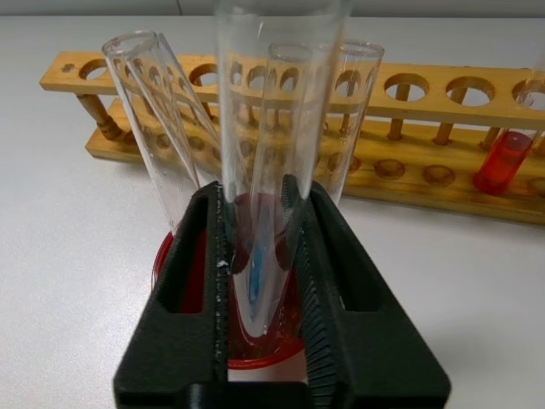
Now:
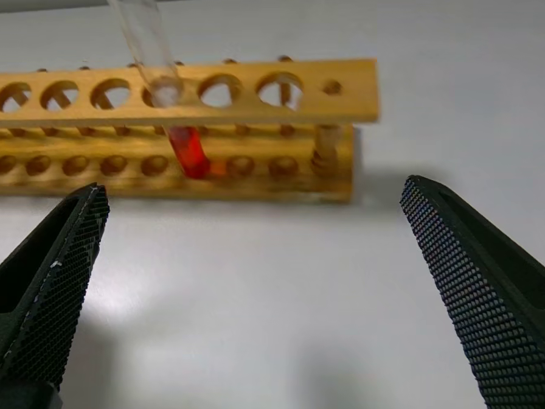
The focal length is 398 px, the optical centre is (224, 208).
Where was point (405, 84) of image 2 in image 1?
out of view
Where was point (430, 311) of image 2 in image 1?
out of view
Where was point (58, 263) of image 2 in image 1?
on the gripper
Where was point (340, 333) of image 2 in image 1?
out of view
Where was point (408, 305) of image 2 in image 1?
out of view
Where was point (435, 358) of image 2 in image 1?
out of view
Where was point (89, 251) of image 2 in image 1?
on the gripper
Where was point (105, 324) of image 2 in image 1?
hidden
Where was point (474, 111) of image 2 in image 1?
out of view
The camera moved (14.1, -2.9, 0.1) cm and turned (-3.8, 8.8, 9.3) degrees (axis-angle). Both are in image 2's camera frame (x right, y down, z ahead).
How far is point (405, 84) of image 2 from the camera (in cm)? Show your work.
Same point in image 1: out of view, so can't triangulate
Estimated depth ≈ 29.0 cm
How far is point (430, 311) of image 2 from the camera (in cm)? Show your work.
Same point in image 1: out of view, so can't triangulate
Estimated depth ≈ 21.5 cm
